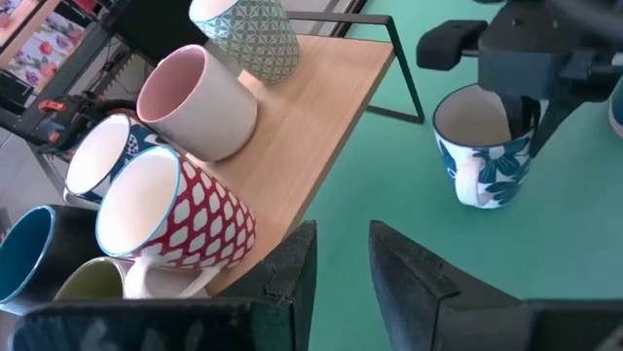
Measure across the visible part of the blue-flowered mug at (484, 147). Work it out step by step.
True size ≈ 7.8 cm
Opposite edges: (436, 138), (529, 156)
Size in the image = √((529 − 436)² + (156 − 138)²) = 95 px
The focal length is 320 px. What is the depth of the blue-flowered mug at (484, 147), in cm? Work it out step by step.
Depth = focal length × true size / size in the image = 320 × 7.8 / 95 = 26.3 cm
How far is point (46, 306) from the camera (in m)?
0.04
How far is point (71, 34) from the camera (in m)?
3.36
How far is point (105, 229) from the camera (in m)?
0.23
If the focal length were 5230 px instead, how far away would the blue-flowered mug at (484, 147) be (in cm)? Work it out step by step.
Depth = focal length × true size / size in the image = 5230 × 7.8 / 95 = 429.4 cm
